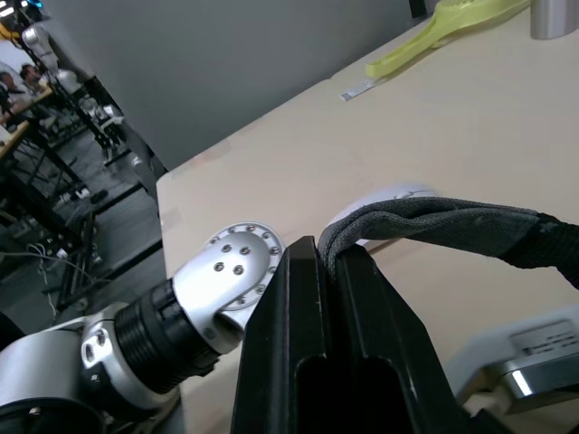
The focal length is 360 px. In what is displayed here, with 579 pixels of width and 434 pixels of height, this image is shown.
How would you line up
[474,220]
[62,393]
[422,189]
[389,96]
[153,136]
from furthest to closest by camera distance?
[153,136], [389,96], [422,189], [62,393], [474,220]

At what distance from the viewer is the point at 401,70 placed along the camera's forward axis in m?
0.563

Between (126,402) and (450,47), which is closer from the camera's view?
(126,402)

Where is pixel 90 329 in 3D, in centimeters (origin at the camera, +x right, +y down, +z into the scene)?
(-11.6, 6.7, 20.6)

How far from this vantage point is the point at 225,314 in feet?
0.609

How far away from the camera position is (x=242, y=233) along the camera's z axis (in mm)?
207

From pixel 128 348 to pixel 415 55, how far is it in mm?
572

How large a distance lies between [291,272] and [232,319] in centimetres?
12.3

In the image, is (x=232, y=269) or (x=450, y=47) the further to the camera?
(x=450, y=47)

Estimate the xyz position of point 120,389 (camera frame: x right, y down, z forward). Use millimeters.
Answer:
(-90, 94, 189)

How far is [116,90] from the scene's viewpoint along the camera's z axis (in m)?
0.647

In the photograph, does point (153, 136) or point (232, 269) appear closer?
point (232, 269)

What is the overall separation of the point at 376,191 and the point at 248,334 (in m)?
0.301

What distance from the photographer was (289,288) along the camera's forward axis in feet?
0.227

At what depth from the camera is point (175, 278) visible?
204 millimetres

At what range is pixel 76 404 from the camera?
0.604 feet

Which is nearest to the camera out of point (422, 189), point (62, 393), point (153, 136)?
point (62, 393)

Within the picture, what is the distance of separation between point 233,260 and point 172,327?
48mm

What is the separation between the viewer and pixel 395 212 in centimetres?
8.3

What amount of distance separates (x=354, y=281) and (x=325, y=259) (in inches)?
0.42

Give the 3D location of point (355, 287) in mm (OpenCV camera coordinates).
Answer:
(13, 14, 70)

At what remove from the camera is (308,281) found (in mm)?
71

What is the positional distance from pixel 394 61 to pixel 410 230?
551 mm
